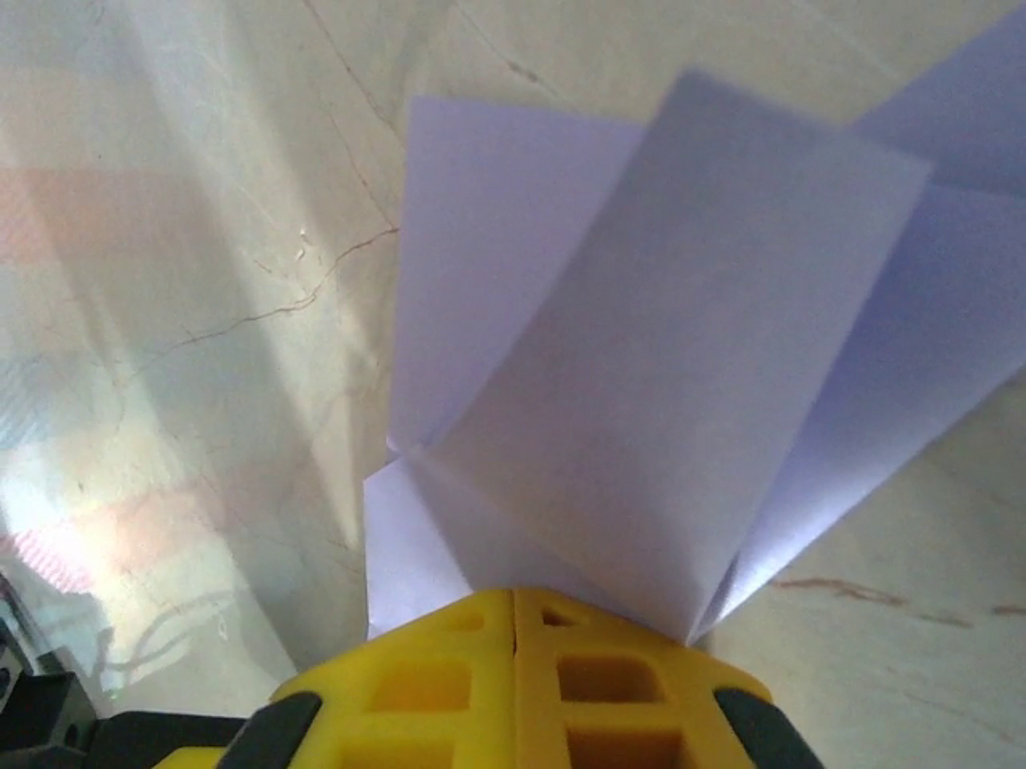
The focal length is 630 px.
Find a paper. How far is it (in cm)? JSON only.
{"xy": [678, 417], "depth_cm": 7.5}
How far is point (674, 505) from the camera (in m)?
0.08
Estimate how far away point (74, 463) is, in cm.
27.6
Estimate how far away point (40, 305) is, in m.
0.25
